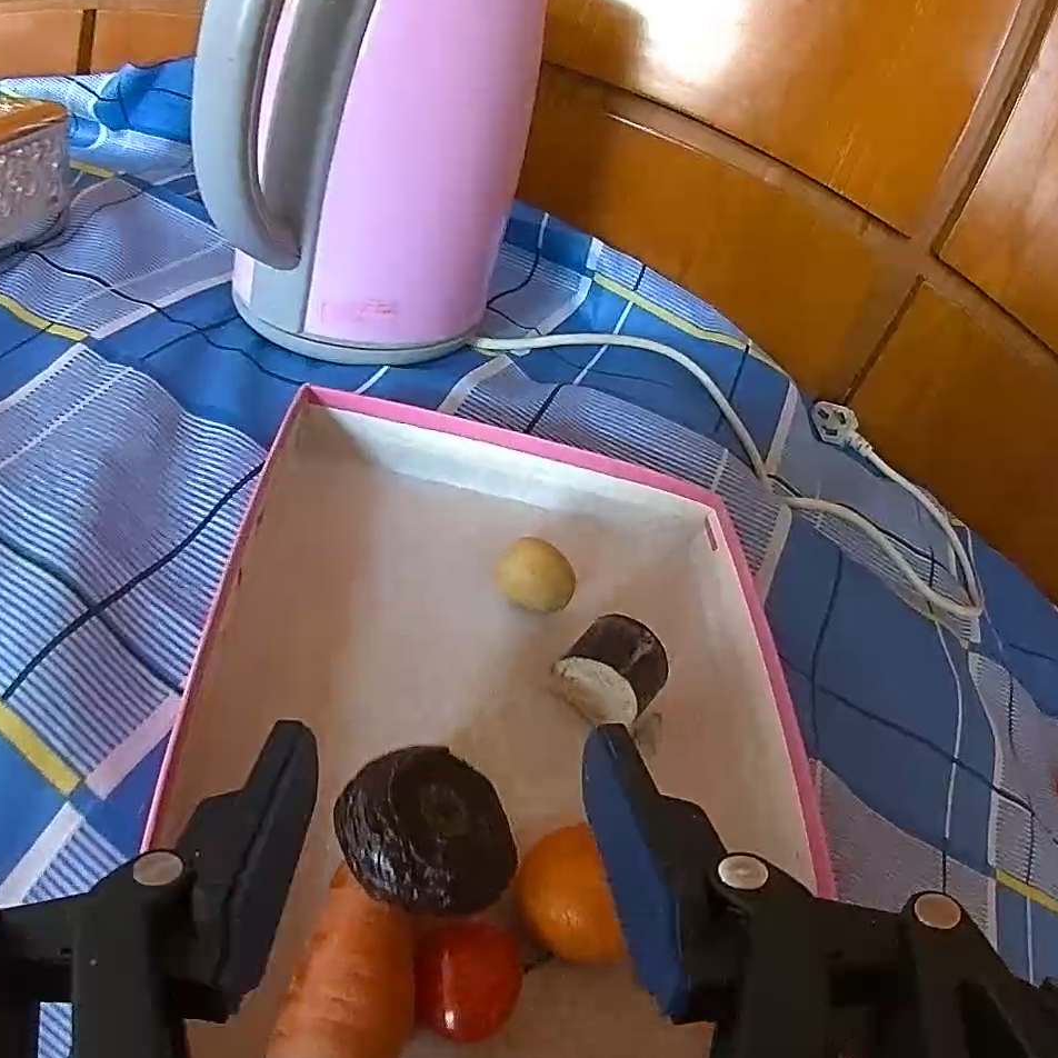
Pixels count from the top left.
Question: Which sits in front relative to the camera, the dark wrinkled fruit seen at (426, 834) or the small pale fruit seen at (537, 578)?
A) the dark wrinkled fruit
B) the small pale fruit
Answer: A

Question: How far is the pink kettle seen at (376, 6) from the dark wrinkled fruit seen at (426, 834)?
A) 7.8 inches
B) 16.8 inches
C) 11.4 inches
Answer: C

Question: Quick check: the small pale fruit seen at (537, 578) wider than 2 inches?
A) Yes
B) No
Answer: B

